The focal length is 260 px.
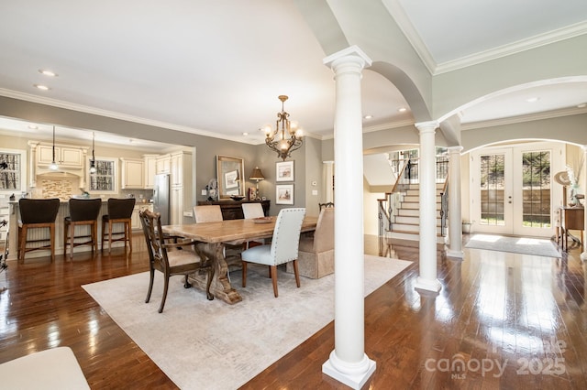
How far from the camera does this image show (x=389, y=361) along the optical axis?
1.78 metres

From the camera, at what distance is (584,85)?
11.0ft

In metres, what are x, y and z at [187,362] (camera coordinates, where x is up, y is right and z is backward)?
(-1.14, -0.72, -1.76)

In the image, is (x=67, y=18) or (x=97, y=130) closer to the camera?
(x=67, y=18)

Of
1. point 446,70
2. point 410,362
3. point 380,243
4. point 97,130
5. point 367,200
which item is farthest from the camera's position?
point 367,200

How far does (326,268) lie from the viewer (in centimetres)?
360

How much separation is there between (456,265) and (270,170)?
4497 mm

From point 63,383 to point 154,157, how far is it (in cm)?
796

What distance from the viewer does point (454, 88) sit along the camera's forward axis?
2865 millimetres

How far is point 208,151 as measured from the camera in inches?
237

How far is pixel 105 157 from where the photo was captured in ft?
23.8

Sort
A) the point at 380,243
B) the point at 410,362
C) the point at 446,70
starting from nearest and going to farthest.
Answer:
the point at 410,362, the point at 446,70, the point at 380,243

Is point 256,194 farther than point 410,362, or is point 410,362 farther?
point 256,194

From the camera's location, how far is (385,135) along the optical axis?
218 inches

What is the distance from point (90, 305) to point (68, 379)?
2.11 metres

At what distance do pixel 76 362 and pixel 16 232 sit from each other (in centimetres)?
496

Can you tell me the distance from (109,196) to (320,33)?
805 cm

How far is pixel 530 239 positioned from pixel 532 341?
5617mm

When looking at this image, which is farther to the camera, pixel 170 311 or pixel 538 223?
pixel 538 223

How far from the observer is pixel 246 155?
6.81 m

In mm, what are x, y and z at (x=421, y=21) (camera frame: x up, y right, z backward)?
(1460, 1074, -2178)

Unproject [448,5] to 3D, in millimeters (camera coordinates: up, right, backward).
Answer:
(1449, 1190, -1984)

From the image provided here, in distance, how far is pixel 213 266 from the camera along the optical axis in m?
2.76
